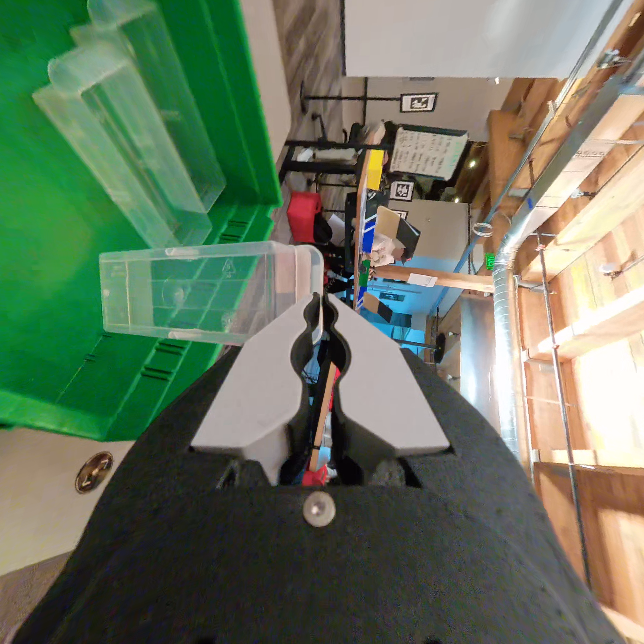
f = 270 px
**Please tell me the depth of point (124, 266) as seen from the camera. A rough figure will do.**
about 18 centimeters

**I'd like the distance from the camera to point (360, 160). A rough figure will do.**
about 217 centimeters

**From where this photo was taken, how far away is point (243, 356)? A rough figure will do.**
about 9 centimeters

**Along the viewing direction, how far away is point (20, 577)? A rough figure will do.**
about 28 centimeters

